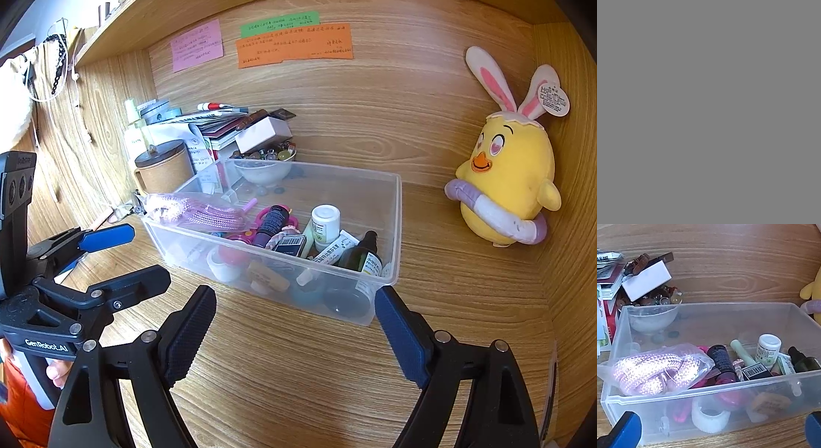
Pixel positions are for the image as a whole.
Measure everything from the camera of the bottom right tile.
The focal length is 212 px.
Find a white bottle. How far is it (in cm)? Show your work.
Position in the image: (768, 349)
Opposite edges: (756, 347), (778, 354)
Apparent span = sqrt((778 - 756)^2 + (354 - 347)^2) = 23 px
Actual span: about 2.8 cm
Depth = focal length * actual span / apparent span = 212 * 2.8 / 23 = 25.8 cm
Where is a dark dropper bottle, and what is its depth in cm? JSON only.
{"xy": [803, 362], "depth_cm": 25.8}
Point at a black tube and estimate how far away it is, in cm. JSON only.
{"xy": [722, 358], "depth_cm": 25.0}
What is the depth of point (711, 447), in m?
0.195
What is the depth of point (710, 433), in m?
0.201
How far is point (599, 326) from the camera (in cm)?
26.8
